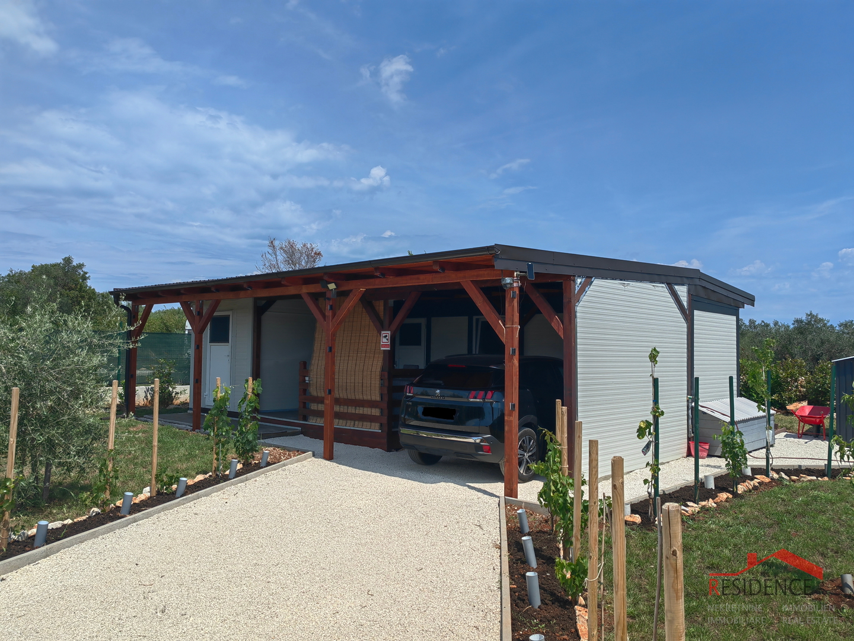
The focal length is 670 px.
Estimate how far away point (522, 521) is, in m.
6.10
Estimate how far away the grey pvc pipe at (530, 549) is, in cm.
517.7
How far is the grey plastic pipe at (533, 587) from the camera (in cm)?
434.8
